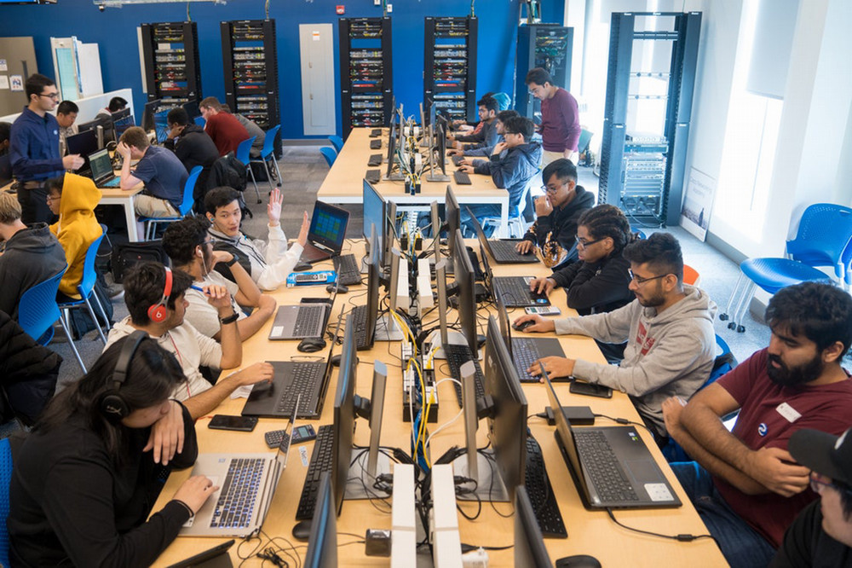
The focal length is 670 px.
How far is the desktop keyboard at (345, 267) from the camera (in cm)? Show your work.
Opposite edges: (342, 254), (351, 285)
Actual span ~ 19.0 cm
Span in the image = sqrt((351 - 342)**2 + (285 - 254)**2) = 32 px
Depth = focal length * actual span / span in the image = 670 * 19.0 / 32 = 397.8 cm
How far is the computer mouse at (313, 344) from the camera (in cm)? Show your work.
Opposite edges: (297, 345), (326, 345)
Actual span ~ 12.9 cm
Span in the image = 326 - 297 = 29 px
Depth = focal length * actual span / span in the image = 670 * 12.9 / 29 = 298.0 cm
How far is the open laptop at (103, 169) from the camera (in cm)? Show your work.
Opposite edges: (100, 149), (107, 185)
Actual span ~ 32.7 cm
Span in the image = sqrt((107 - 100)**2 + (185 - 149)**2) = 37 px
Depth = focal length * actual span / span in the image = 670 * 32.7 / 37 = 592.1 cm
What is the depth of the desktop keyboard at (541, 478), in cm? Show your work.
Opposite edges: (527, 432), (560, 538)
Actual span ~ 33.0 cm
Span in the image = sqrt((560 - 527)**2 + (538 - 432)**2) = 111 px
Depth = focal length * actual span / span in the image = 670 * 33.0 / 111 = 199.2 cm
